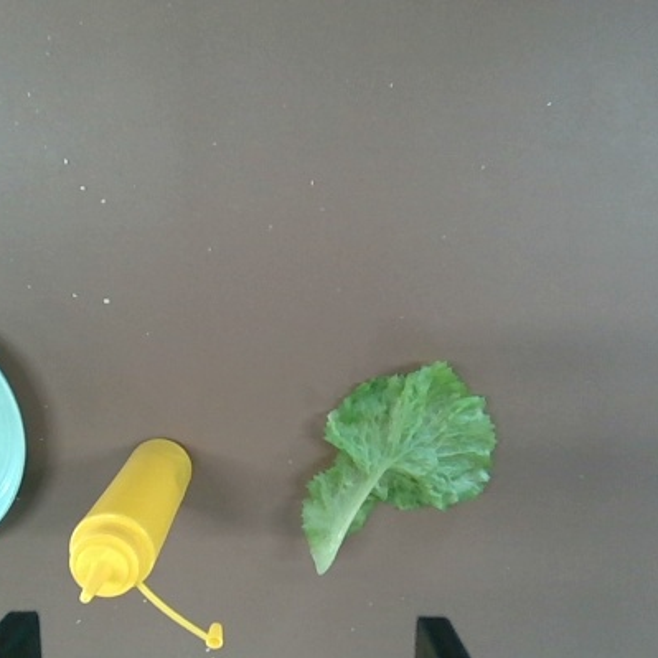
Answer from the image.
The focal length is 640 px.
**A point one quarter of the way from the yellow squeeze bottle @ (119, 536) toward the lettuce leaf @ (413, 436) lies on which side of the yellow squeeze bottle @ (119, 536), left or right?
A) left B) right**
B

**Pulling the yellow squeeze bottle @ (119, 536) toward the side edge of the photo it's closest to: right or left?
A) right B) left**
B

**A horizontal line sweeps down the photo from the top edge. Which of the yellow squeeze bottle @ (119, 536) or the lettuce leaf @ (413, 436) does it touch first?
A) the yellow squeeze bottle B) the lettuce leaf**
B

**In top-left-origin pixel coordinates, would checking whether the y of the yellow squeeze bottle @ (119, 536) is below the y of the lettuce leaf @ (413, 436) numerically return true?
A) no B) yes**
A

